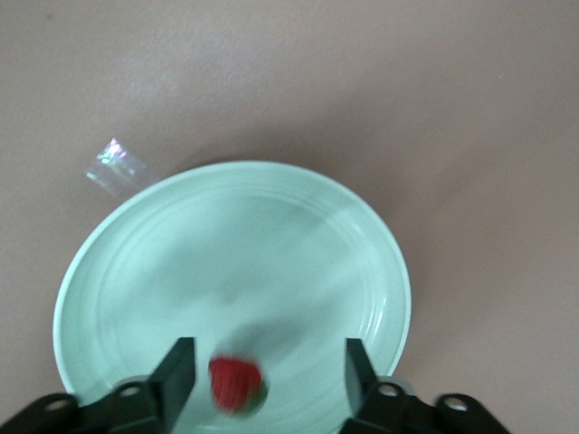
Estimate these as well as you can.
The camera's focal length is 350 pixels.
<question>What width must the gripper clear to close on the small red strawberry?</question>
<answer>2.7cm</answer>
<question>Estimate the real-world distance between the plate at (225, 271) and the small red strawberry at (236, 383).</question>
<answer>Estimated: 6.2cm.</answer>
